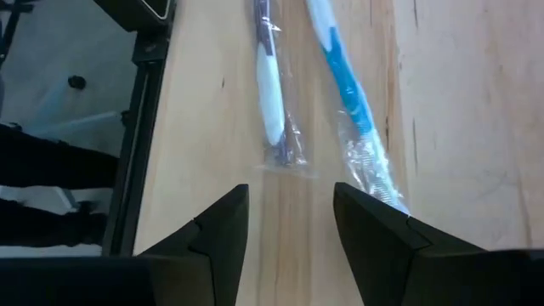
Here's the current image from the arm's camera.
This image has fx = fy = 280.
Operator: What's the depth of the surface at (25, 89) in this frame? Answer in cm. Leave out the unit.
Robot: 141.2
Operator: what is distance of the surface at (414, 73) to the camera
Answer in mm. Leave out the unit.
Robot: 141
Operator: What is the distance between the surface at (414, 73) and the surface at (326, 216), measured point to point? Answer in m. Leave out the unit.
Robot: 0.086
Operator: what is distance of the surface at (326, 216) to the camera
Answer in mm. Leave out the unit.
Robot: 132
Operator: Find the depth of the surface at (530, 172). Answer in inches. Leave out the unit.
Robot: 4.7
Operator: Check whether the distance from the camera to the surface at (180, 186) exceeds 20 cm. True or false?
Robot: false
